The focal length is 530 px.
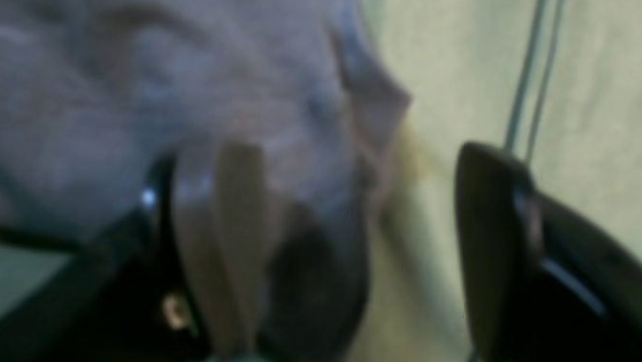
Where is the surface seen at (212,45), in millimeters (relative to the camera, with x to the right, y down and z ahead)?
(-28, -35, 142)

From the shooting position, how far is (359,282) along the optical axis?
0.471 feet

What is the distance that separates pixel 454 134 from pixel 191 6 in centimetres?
8.4

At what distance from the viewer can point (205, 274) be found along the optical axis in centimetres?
8.7

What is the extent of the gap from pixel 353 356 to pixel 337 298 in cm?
2.8

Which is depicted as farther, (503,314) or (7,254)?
(7,254)

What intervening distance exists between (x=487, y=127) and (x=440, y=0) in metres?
0.043

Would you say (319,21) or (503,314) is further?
(319,21)

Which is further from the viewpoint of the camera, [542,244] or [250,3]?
[250,3]

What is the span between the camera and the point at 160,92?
142mm

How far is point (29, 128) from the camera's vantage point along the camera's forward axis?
140 millimetres

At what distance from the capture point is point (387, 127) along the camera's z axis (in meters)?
0.151

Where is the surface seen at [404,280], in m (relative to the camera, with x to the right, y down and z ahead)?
(0.026, 0.031, 0.159)

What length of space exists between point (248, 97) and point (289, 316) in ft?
0.195

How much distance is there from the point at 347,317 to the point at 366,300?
0.45 inches

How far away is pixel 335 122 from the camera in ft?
0.457

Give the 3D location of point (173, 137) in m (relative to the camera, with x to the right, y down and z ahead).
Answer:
(-0.038, -0.011, 0.141)

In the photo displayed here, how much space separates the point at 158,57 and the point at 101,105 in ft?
0.063

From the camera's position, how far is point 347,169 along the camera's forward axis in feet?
0.453

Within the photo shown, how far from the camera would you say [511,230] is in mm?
83

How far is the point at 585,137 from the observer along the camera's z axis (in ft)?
0.534
